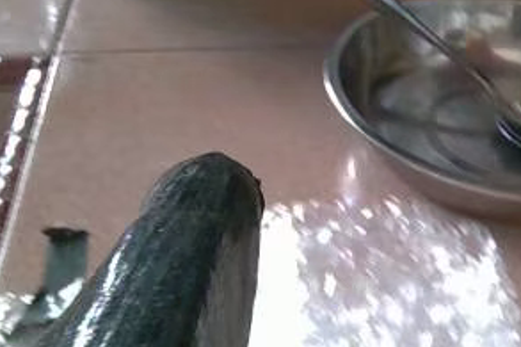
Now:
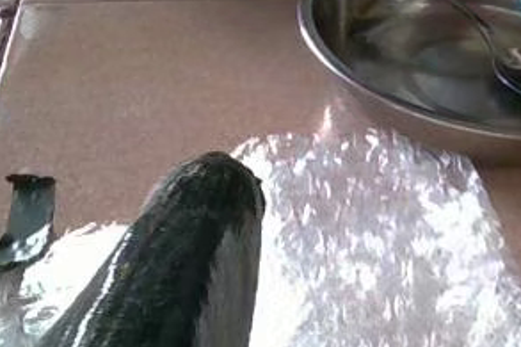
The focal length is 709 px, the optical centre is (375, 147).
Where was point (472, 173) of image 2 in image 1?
[489, 241]
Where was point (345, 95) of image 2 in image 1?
[367, 158]
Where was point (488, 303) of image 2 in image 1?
out of view
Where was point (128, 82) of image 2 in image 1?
[159, 135]
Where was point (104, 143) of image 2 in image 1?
[135, 196]
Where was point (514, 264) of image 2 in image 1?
out of view
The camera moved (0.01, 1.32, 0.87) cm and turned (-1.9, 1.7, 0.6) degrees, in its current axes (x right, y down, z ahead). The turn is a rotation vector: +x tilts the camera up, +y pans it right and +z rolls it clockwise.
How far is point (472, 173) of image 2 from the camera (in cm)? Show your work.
Match in image 1: (489, 241)
Lens distortion: small
Without the rotation = (489, 241) rotated by (1.9, -1.7, -0.6) degrees = (468, 216)
Disparity in y = 216 - 173 = 43 px
Pixels from centre = 216 - 147 = 69 px
Depth = (focal length × move down - pixels from centre × move ahead) / disparity = (709 × 1.32 - 69 × 0.87) / 43 = (935.88 - 60.03) / 43 = 875.85 / 43 = 20.4 cm
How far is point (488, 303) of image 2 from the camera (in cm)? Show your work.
Match in image 1: out of view, so can't triangulate
Depth ≈ 17.1 cm
